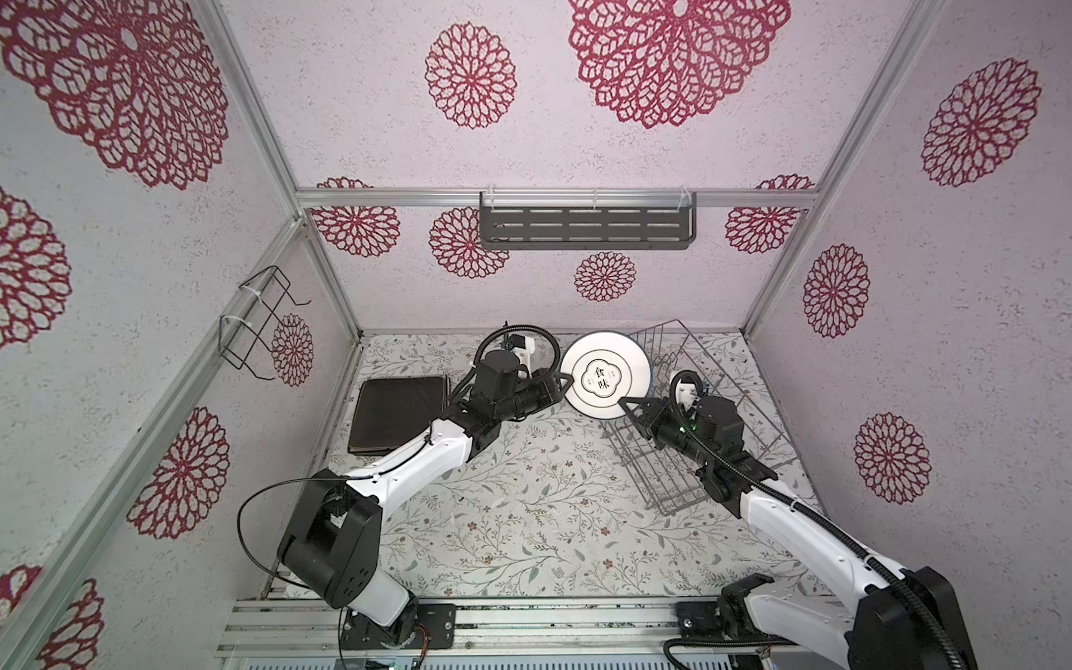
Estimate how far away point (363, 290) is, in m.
1.156
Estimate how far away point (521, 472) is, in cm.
95.5
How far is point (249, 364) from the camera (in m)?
0.741
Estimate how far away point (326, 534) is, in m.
0.467
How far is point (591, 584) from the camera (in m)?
0.807
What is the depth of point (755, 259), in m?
1.102
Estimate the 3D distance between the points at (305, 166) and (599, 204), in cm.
65.1
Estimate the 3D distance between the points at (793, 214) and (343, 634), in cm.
131.7
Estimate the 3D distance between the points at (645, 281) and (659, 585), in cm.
75.6
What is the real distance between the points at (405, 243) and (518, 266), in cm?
29.4
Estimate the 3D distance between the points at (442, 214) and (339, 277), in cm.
35.4
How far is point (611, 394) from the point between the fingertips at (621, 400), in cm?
2.1
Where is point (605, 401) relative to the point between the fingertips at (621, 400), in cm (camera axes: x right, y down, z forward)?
-2.9, 0.1, 0.5
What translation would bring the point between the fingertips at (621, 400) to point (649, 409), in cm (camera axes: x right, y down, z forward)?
3.8, 1.1, -6.2
